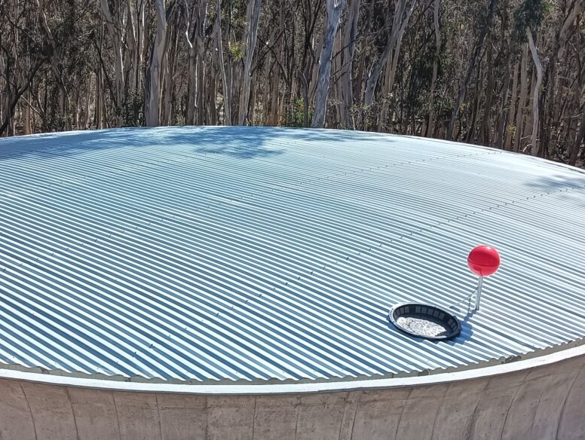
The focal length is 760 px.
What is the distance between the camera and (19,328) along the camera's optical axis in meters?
5.61

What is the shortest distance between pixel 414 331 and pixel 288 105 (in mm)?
26043

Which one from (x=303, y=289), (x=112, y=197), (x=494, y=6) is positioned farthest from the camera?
(x=494, y=6)

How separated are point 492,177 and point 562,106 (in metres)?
24.1

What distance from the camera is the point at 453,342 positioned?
588 centimetres

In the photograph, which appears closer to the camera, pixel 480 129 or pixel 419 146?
pixel 419 146

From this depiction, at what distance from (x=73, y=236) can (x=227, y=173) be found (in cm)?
257

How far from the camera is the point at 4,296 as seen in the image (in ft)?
19.9

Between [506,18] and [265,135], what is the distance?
21370 millimetres

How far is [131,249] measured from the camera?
6997 mm

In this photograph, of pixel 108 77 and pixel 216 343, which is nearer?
pixel 216 343

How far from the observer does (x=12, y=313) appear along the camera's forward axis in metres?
5.83

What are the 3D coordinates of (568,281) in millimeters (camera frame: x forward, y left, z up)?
(7253, -2502, -574)

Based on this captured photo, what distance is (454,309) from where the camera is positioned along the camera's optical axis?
251 inches

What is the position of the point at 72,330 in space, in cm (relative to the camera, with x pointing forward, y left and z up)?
(561, 167, -84)

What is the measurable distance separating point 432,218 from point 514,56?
24.6 metres

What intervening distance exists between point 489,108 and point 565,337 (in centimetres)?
2692

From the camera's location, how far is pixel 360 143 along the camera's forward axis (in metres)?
11.7

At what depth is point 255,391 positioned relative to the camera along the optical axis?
5.03 meters

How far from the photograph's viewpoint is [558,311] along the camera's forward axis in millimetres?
6616

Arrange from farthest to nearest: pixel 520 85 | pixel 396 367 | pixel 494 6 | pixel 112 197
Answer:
pixel 520 85, pixel 494 6, pixel 112 197, pixel 396 367

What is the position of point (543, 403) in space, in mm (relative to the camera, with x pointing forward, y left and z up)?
(6142, -1951, -1448)

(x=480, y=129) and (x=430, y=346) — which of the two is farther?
(x=480, y=129)
